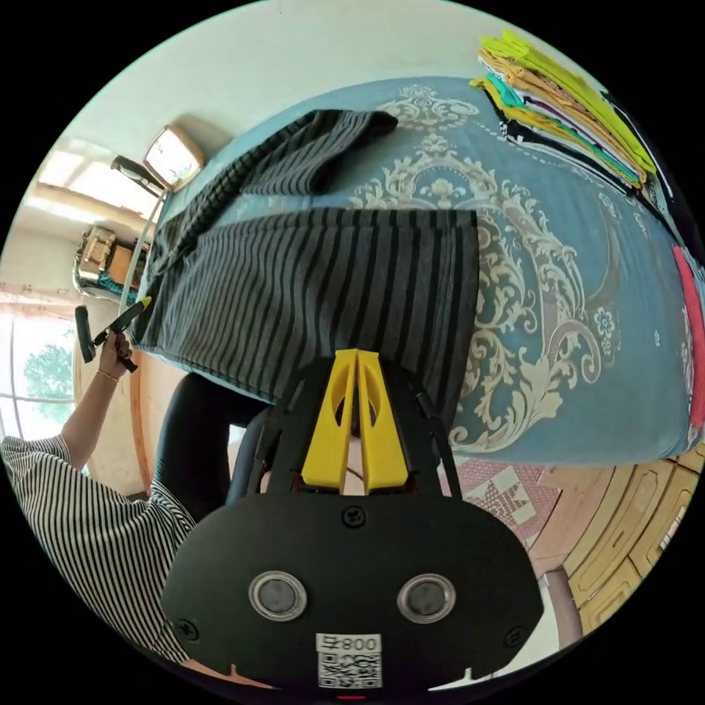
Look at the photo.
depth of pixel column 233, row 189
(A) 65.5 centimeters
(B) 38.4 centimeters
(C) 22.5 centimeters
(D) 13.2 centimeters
(B) 38.4 centimeters
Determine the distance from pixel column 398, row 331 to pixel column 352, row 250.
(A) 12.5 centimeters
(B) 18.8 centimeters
(A) 12.5 centimeters
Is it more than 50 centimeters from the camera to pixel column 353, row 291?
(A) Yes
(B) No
(B) No
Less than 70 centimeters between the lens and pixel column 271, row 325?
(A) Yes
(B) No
(A) Yes
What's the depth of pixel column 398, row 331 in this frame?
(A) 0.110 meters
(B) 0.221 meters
(B) 0.221 meters
